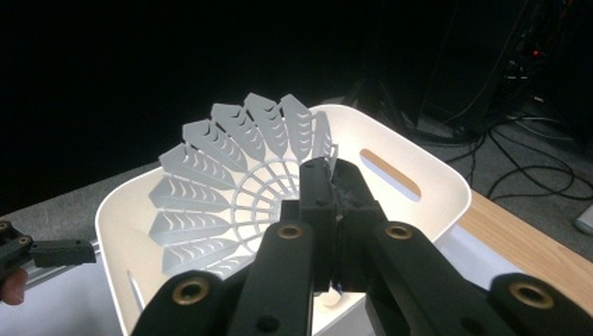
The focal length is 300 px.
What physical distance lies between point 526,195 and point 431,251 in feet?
5.114

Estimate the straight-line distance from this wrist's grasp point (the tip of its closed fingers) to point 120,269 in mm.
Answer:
177

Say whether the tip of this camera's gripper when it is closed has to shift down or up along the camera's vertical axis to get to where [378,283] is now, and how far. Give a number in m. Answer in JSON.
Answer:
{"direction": "down", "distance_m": 0.019}

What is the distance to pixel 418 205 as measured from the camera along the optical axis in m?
0.301

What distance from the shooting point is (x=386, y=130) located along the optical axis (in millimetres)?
302

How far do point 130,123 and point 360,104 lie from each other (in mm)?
1055

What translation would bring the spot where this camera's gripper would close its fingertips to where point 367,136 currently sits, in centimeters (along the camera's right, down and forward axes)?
(6.8, -4.2, 21.4)

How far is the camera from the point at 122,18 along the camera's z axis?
916 mm

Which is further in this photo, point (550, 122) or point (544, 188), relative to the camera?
point (550, 122)

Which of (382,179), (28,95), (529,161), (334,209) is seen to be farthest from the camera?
(529,161)

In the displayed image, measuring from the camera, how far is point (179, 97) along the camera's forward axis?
1.140 meters

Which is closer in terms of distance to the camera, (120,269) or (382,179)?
(120,269)

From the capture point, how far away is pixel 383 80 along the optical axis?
1464mm

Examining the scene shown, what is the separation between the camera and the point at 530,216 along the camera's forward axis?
120.7 centimetres

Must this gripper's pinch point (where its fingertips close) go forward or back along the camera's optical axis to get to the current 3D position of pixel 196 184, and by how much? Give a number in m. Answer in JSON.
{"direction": "forward", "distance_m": 0.059}

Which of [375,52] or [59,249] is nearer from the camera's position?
[59,249]

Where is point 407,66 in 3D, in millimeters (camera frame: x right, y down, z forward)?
(527, -477, 1419)

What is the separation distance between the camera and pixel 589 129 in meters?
1.300

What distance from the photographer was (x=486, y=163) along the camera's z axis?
1.452m

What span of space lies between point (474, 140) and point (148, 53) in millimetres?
1548

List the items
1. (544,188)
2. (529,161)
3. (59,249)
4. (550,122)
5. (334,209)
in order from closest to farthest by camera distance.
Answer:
(334,209) < (59,249) < (544,188) < (529,161) < (550,122)

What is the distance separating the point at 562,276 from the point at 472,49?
1.171m

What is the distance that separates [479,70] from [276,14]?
883 mm

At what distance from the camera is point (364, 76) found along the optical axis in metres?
1.475

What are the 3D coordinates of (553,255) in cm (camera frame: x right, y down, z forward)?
(32.7, 11.1, 38.2)

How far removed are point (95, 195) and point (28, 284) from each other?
1.007m

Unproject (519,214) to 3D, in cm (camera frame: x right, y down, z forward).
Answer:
(90.3, 18.8, 121.3)
